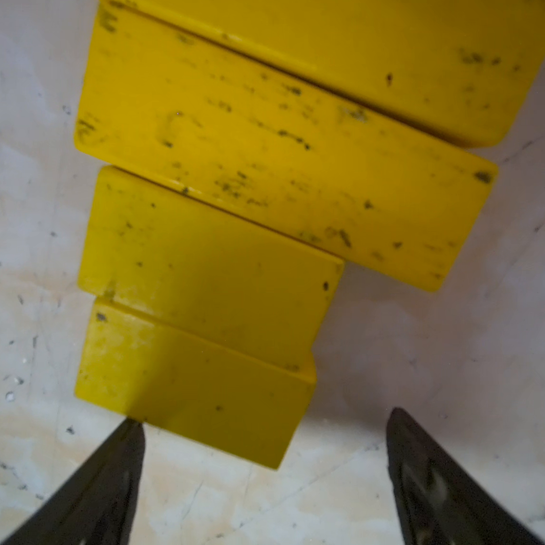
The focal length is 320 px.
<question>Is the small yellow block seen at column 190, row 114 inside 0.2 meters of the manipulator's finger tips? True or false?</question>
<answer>True</answer>
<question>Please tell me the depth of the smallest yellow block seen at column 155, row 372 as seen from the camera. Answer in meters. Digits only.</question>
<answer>0.085</answer>
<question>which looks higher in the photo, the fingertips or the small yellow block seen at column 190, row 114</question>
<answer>The small yellow block seen at column 190, row 114</answer>
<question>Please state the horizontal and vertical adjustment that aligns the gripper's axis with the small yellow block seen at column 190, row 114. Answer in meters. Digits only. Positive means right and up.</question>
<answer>-0.016, 0.082</answer>
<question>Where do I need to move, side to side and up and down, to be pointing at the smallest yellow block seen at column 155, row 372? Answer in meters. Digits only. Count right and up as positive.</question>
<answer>-0.028, 0.024</answer>
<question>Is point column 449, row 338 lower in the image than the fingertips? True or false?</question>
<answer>False</answer>
